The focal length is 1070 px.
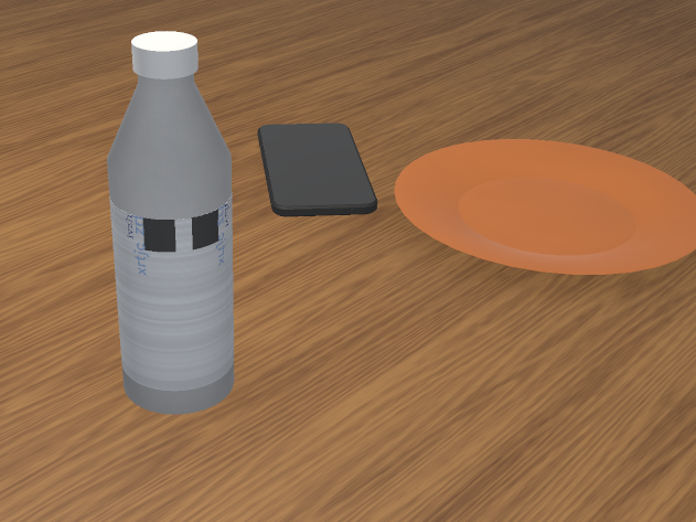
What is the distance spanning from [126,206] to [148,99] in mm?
52

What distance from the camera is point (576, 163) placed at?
83.0cm

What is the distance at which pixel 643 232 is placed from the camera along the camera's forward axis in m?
0.743

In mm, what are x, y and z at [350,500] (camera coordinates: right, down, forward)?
(1, 112, 501)

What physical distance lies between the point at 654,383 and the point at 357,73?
1.718 feet

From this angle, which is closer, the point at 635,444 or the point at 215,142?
the point at 215,142

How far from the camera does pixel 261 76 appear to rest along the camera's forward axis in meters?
1.011

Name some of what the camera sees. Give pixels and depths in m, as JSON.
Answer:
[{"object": "bottle", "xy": [172, 235], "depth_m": 0.502}, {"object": "plate", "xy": [552, 206], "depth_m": 0.778}, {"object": "phone", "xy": [314, 170], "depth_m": 0.807}]

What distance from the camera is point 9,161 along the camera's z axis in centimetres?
82.0

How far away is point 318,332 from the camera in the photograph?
62.6 cm

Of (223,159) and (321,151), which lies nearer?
(223,159)

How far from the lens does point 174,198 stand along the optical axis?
0.492 metres

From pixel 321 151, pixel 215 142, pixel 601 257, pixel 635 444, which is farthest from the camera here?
pixel 321 151

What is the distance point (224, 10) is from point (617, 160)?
0.547 m

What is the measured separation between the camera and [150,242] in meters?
0.504

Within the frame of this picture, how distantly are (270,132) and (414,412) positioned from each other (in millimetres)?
370

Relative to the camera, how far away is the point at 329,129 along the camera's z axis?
880 mm

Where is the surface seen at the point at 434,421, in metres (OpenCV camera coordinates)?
(0.045, 0.083, 0.557)
